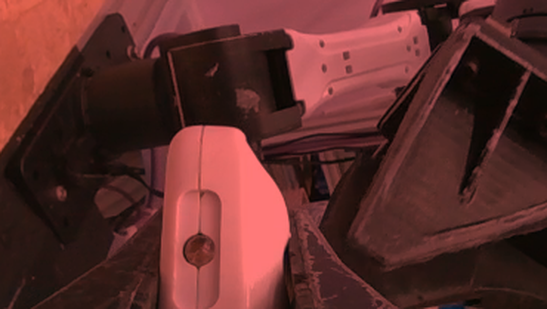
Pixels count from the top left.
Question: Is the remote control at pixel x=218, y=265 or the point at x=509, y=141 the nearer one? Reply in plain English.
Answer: I'd say the remote control at pixel x=218, y=265.

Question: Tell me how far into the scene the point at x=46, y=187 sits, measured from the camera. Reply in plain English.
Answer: The depth is 38.8 cm.

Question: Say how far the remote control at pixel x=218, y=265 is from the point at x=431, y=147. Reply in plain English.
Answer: The distance is about 9.9 cm.

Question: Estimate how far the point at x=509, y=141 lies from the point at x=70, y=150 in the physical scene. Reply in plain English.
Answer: That's roughly 30.3 cm.

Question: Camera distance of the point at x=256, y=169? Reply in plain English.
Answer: Maybe 10.9 cm.

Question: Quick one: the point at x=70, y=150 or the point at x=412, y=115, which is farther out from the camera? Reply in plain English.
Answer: the point at x=70, y=150

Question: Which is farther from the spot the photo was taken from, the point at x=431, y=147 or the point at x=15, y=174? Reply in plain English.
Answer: The point at x=15, y=174 is further.

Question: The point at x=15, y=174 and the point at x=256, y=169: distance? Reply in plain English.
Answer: Roughly 29.5 cm.

